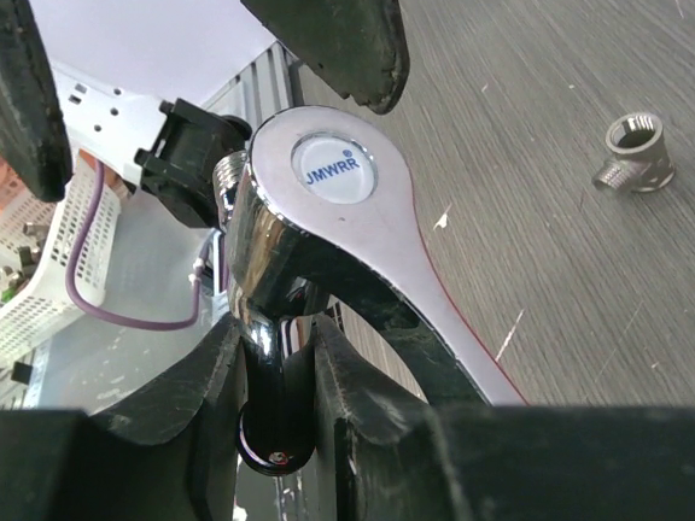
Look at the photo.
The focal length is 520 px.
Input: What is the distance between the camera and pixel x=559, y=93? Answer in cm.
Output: The camera is 38.7cm from pixel x=559, y=93.
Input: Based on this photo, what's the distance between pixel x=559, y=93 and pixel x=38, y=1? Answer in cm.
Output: Estimated: 58.5cm.
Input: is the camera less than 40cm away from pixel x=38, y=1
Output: No
